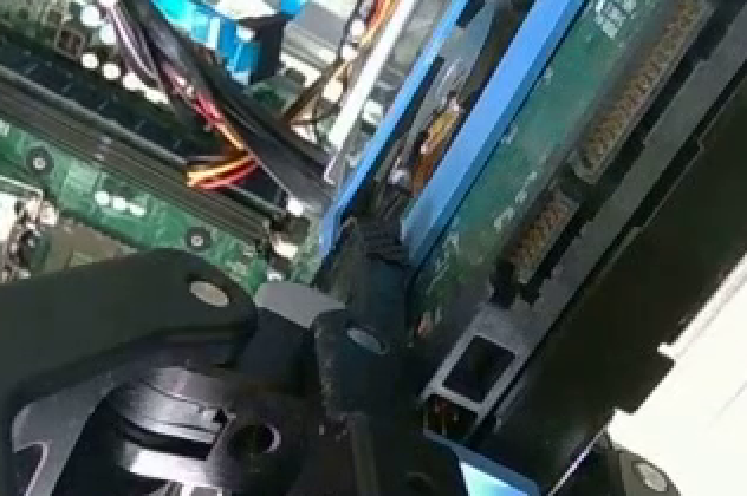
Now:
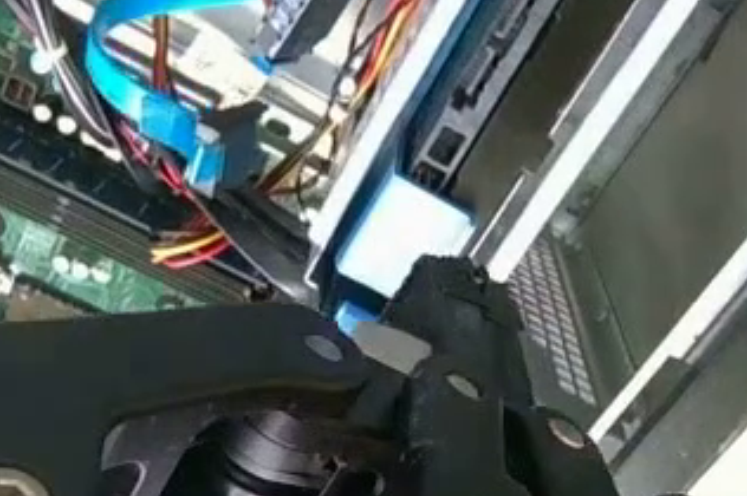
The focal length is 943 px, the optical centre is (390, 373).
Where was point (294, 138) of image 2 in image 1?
[307, 83]
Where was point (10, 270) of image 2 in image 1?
[57, 204]
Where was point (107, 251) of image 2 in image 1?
[143, 186]
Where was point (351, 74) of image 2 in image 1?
[360, 18]
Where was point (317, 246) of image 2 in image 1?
[335, 150]
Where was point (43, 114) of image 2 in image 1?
[91, 62]
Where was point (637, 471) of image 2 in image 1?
hidden
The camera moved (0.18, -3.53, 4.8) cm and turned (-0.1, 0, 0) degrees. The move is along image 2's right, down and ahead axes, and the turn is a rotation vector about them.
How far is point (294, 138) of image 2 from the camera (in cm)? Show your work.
Same point in image 1: (307, 83)
Lens distortion: small
With the camera's turn undone = (307, 83) rotated by (0.1, 0, 0) degrees = (307, 81)
Disparity in y = 81 − 138 = -57 px
Pixels from centre = 81 − 373 = -292 px
Depth = (focal length × move down − pixels from centre × move ahead) ÷ disparity = (943 × (-3.53) − (-292) × 4.8) ÷ (-57) = (-3328.79 − (-1401.6)) ÷ (-57) = -1927.19 ÷ (-57) = 33.8 cm
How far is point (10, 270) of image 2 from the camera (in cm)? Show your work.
Same point in image 1: (57, 204)
Lens distortion: small
With the camera's turn undone = (57, 204) rotated by (0.1, 0, 0) degrees = (57, 202)
Disparity in y = 202 − 270 = -68 px
Pixels from centre = 202 − 373 = -171 px
Depth = (focal length × move down − pixels from centre × move ahead) ÷ disparity = (943 × (-3.53) − (-171) × 4.8) ÷ (-68) = (-3328.79 − (-820.8)) ÷ (-68) = -2507.99 ÷ (-68) = 36.9 cm
